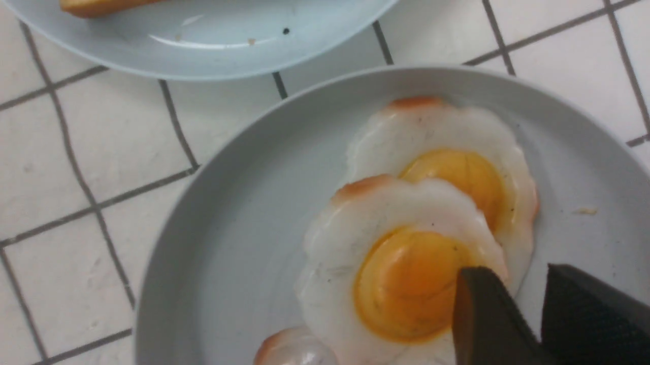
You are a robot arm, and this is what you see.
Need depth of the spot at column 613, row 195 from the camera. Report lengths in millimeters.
164 mm
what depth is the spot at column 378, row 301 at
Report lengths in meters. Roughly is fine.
0.15 m
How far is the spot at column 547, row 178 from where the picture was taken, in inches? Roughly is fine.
7 in
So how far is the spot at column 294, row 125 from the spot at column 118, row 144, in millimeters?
67 mm
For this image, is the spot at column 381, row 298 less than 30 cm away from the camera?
yep
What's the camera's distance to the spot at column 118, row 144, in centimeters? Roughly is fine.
17 cm
